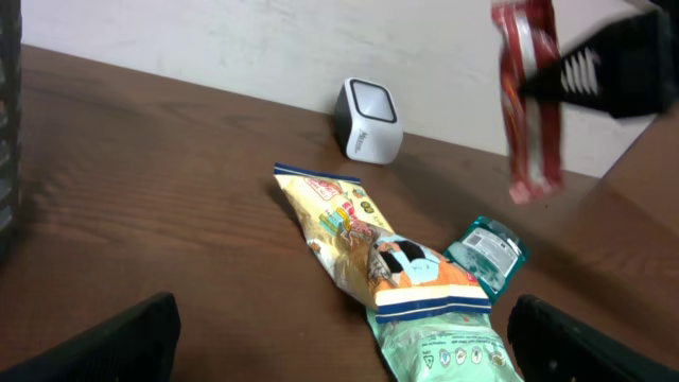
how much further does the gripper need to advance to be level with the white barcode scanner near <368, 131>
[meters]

0.407 m

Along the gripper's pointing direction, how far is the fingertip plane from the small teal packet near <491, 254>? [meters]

0.239 m

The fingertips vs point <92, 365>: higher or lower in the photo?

higher

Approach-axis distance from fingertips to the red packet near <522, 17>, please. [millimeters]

235 mm

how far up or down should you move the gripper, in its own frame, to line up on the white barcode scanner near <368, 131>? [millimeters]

down 66 mm

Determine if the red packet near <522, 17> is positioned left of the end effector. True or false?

false

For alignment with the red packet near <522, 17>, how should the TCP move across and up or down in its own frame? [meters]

right 0.144 m; up 0.077 m

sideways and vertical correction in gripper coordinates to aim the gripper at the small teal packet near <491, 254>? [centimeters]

right 16.5 cm; down 15.6 cm

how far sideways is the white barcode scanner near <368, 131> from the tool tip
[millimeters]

right 37 mm

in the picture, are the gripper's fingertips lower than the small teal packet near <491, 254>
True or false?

true

